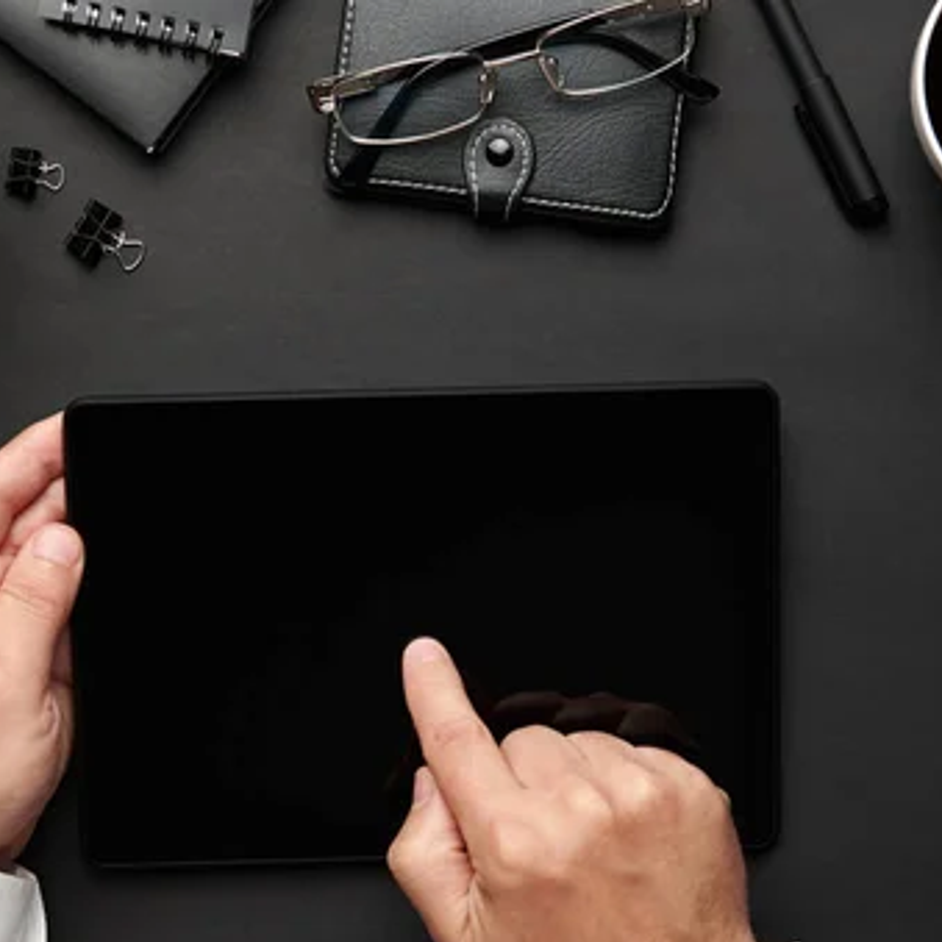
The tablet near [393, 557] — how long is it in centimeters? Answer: 24.6 centimeters
